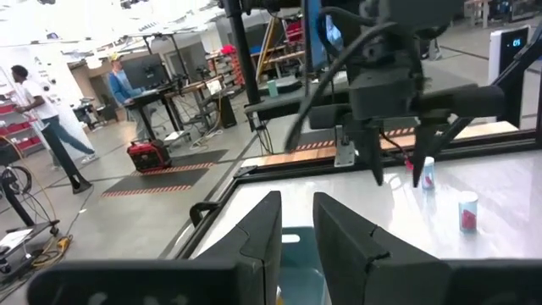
farthest of the spot at pixel (52, 74) and the spot at pixel (521, 161) ... The spot at pixel (52, 74).
closest between the spot at pixel (140, 69) and the spot at pixel (122, 148) ... The spot at pixel (140, 69).
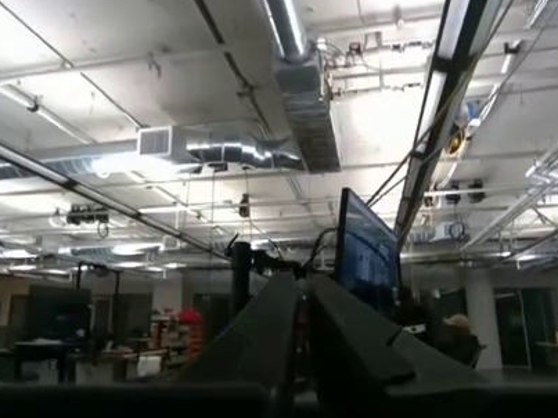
farthest of the spot at pixel (25, 277) and the spot at pixel (551, 168) ... The spot at pixel (25, 277).
closest between the spot at pixel (92, 150) and the spot at pixel (436, 6) ... The spot at pixel (436, 6).
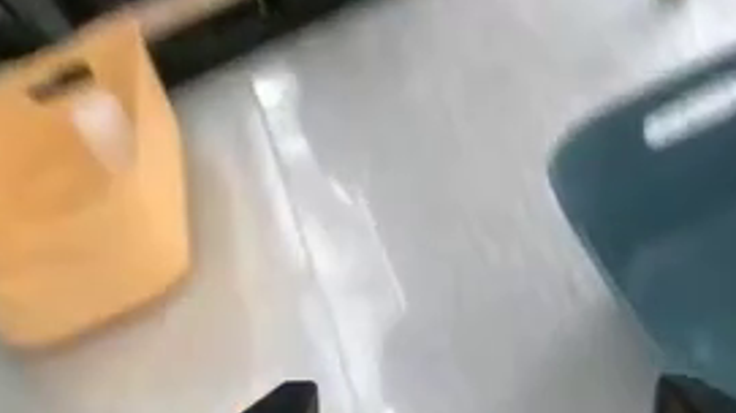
farthest of the spot at pixel (634, 218) and the spot at pixel (473, 161) ... The spot at pixel (473, 161).
closest between the spot at pixel (36, 251) and the spot at pixel (623, 278) ... The spot at pixel (623, 278).
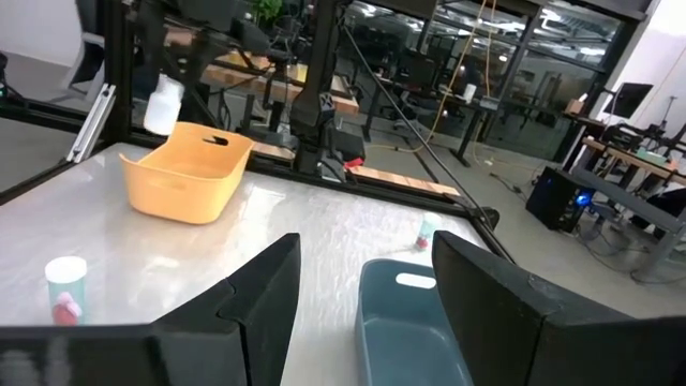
farthest of the spot at pixel (317, 322) and the spot at pixel (542, 46) ... The spot at pixel (542, 46).
closest between the spot at pixel (670, 171) and the spot at pixel (317, 179) ... The spot at pixel (317, 179).
